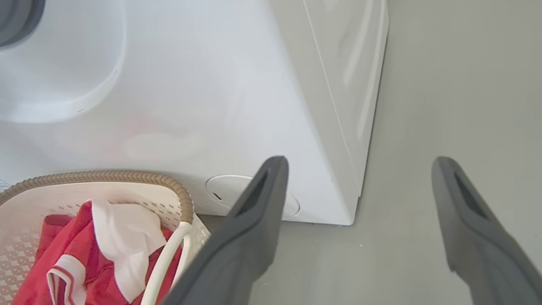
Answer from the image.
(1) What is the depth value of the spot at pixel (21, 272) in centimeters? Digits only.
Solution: 50.8
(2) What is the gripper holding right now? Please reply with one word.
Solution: Nothing
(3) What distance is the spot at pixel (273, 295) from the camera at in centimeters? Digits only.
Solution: 42.7
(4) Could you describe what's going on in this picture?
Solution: A dark grey two-fingered gripper is open above a plain grey floor, next to a large white appliance that looks like a washing machine. At the lower left is a pale basket with a brownish rim, holding red and white fabric.
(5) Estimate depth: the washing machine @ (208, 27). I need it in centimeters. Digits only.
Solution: 22.4
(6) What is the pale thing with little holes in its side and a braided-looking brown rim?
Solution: A laundry basket
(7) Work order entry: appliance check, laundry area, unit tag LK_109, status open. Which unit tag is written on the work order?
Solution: LK_109
